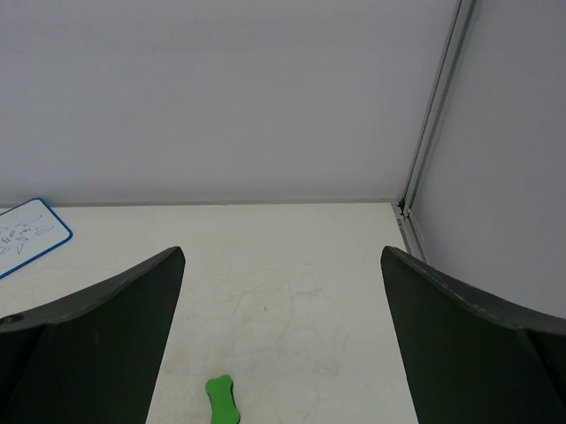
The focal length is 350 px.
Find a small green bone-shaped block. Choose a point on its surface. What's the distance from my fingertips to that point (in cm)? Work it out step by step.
Where the fingertips would meet: at (280, 257), depth ≈ 14.9 cm
Small green bone-shaped block: at (218, 388), depth ≈ 51.1 cm
Ahead = object depth - fingertip depth = 51.1 - 14.9 = 36.2 cm
Right of the fingertips ≈ -9.6 cm
Down from the fingertips ≈ 23.8 cm
Distance = √(ahead² + right² + down²) = √(36.2² + (-9.6)² + 23.8²) = 44.4 cm
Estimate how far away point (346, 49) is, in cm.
59.9
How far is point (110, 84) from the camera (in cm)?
65.4
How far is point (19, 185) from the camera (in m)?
0.823
